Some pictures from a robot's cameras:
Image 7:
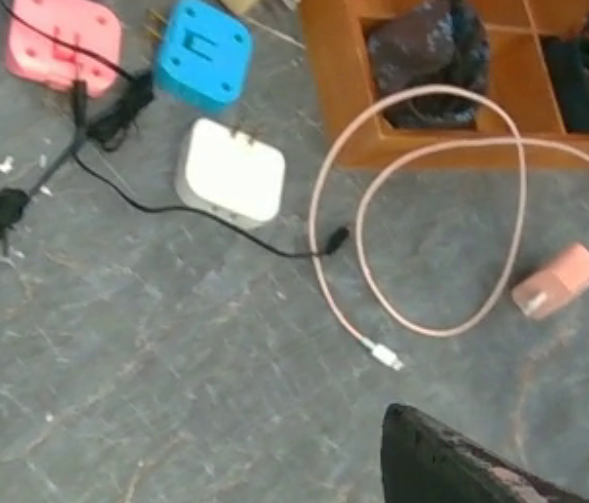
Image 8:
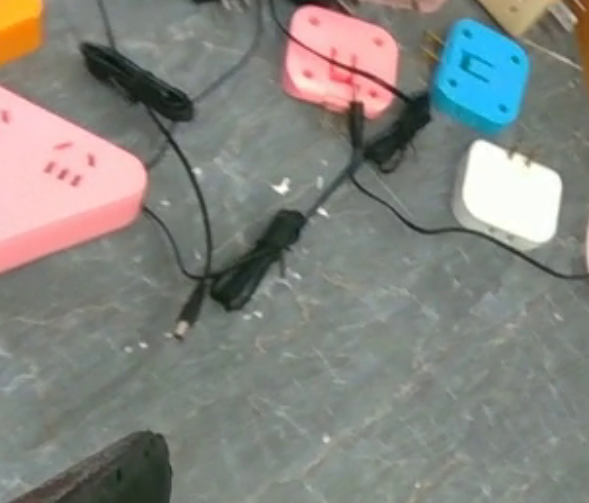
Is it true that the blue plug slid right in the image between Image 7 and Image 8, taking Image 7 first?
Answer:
yes
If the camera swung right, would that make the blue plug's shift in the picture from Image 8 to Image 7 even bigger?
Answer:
yes
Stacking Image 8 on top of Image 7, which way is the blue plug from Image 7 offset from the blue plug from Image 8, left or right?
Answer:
left
